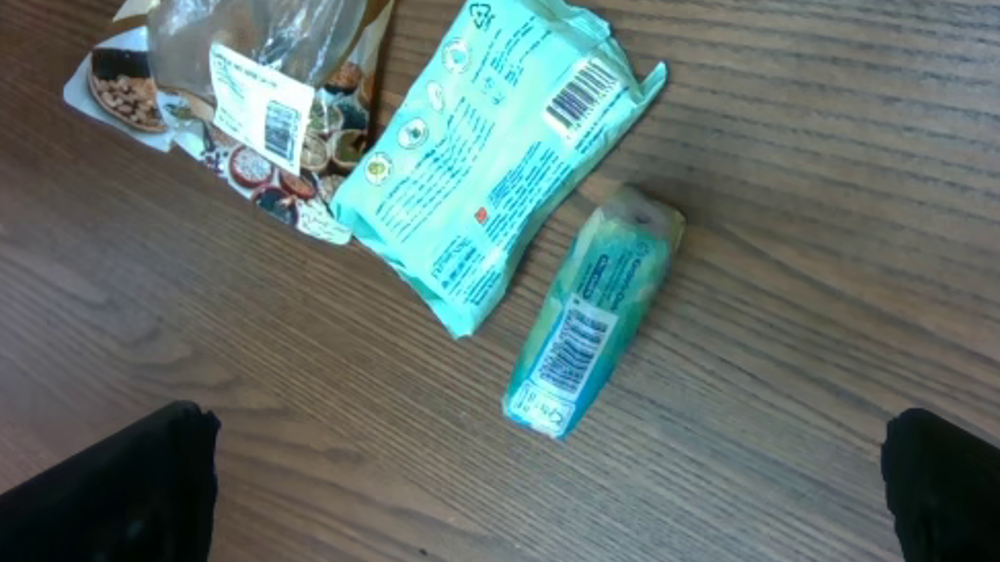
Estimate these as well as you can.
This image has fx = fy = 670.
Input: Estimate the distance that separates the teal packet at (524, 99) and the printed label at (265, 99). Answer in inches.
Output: 4.3 in.
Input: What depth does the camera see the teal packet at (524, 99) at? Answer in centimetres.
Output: 23.0 cm.
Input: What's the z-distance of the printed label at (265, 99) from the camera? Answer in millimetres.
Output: 262 mm.
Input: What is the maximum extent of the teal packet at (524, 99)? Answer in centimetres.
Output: 12.2 cm.
